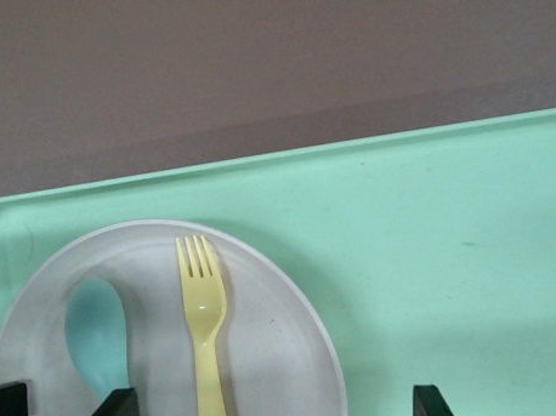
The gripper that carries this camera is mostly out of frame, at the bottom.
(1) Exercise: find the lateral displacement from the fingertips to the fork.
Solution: 1.9 in to the left
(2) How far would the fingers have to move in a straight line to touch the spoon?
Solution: approx. 5.5 in
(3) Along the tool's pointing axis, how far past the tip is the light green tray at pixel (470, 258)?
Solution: approx. 3.5 in
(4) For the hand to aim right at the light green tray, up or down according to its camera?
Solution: up
